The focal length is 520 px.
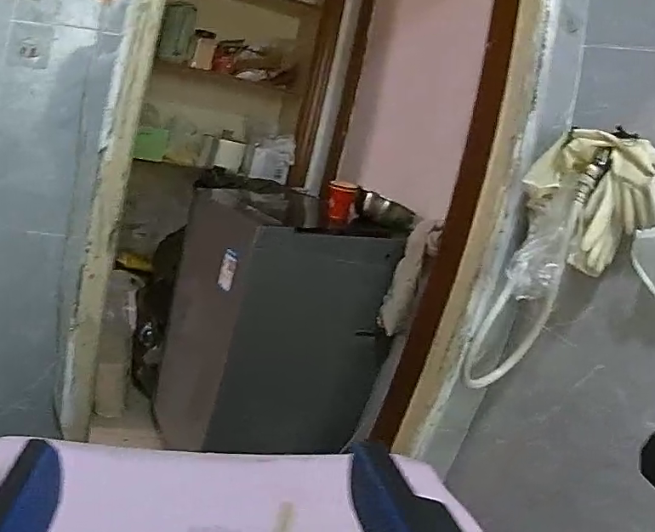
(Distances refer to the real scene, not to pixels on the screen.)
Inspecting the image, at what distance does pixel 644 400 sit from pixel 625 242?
27.1cm

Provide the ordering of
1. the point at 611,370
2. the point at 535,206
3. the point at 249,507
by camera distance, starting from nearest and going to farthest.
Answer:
1. the point at 249,507
2. the point at 611,370
3. the point at 535,206

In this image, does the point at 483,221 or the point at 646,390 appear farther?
the point at 483,221

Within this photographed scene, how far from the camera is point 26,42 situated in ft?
1.891

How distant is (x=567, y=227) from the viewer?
2.826 ft

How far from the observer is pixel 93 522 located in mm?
350

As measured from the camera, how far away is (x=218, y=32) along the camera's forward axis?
1.952 metres

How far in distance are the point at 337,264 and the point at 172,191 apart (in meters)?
0.957

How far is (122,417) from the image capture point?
170.3cm

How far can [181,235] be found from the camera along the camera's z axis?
169.2 centimetres

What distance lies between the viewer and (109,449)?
438 mm

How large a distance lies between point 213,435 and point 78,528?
1.011 metres

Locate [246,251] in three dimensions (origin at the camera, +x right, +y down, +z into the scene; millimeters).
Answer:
(-190, -33, 1225)

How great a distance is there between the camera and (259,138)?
211.8 centimetres

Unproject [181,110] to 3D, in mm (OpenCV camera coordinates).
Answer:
(-560, -636, 1982)

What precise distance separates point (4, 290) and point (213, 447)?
828 millimetres

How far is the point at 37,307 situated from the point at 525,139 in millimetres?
930

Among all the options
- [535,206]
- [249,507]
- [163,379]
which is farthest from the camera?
[163,379]

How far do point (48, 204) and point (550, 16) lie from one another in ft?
3.271

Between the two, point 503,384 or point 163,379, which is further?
point 163,379

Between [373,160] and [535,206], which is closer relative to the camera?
[535,206]

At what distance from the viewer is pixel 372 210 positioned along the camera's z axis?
145.7 cm

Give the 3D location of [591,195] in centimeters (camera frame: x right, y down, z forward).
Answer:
(47.8, -13.2, 84.8)
